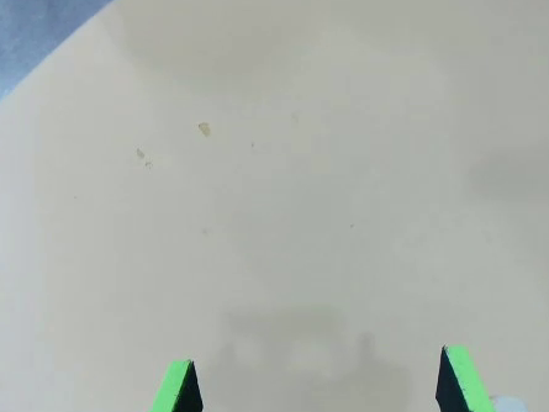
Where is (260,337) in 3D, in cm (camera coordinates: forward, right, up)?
(31.2, -1.0, -9.5)

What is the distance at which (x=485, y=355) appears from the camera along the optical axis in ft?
0.916

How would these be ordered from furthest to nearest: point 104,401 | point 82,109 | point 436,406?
point 82,109, point 104,401, point 436,406

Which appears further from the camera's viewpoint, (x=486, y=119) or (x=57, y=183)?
(x=57, y=183)

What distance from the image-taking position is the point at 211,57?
0.359 metres

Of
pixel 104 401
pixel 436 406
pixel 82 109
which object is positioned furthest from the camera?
pixel 82 109

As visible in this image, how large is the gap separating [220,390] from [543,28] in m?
0.393

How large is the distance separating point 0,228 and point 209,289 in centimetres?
22.6

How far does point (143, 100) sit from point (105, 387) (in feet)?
0.801

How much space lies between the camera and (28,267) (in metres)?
0.361

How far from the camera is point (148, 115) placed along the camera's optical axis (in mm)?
361

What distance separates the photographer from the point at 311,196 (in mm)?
323

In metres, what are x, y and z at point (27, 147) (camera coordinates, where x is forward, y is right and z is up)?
(0.383, -0.238, 0.058)

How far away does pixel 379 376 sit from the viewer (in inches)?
11.48

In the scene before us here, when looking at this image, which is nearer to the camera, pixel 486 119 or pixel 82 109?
pixel 486 119

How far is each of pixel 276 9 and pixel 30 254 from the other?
0.308 metres

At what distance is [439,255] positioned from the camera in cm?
29.8

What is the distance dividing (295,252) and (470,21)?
23.6cm

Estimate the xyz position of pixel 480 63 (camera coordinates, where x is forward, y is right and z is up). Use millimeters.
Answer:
(314, 162, 113)

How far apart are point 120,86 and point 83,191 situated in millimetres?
98

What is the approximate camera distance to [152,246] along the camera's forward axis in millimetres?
340

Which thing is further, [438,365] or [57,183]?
[57,183]

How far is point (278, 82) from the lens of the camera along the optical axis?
343 millimetres
